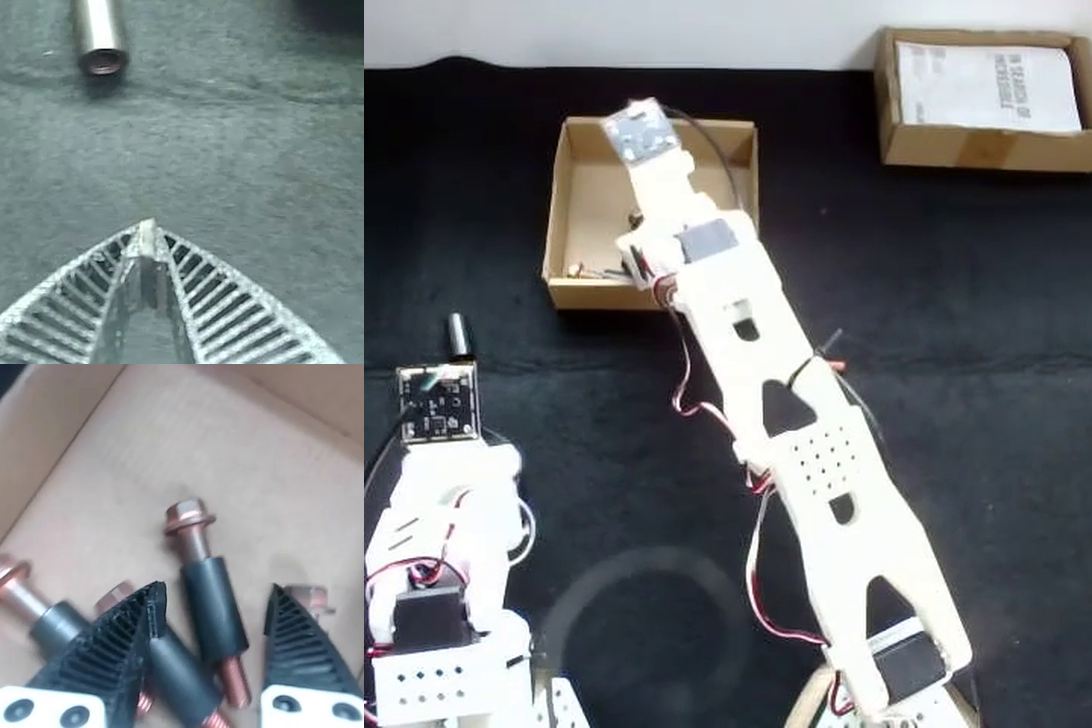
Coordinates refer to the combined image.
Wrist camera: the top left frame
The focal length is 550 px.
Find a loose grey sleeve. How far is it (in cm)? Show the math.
Location: (100, 21)
Opposite edges: (75, 24), (124, 19)
Size in pixels = √((124 − 75)² + (24 − 19)²) = 49 px
Real size ≈ 1.6 cm
Depth = focal length × real size ÷ size in pixels = 550 × 1.6 ÷ 49 = 18.0 cm
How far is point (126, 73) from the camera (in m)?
0.19
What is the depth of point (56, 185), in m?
0.17
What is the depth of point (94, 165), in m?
0.18
